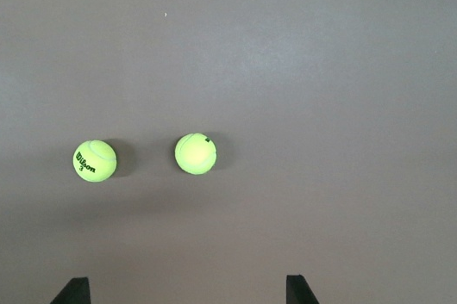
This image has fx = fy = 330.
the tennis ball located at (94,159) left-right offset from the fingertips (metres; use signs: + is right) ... -0.167
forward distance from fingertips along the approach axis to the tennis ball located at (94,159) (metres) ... 0.363
